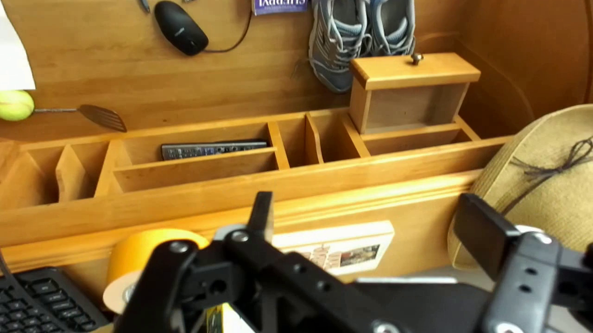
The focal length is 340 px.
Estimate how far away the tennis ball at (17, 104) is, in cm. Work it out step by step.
True span ≈ 5.5 cm
Edge pixels: (17, 90), (17, 120)
Span in pixels = 120 − 90 = 30 px
Depth = focal length × true span / span in pixels = 340 × 5.5 / 30 = 62.3 cm
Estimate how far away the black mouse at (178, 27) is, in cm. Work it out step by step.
True span ≈ 5.9 cm
Edge pixels: (166, 39), (190, 17)
Span in pixels = √((190 − 166)² + (39 − 17)²) = 33 px
Depth = focal length × true span / span in pixels = 340 × 5.9 / 33 = 60.8 cm
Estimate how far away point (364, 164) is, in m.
0.464
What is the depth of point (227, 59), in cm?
68.9
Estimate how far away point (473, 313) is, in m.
0.084
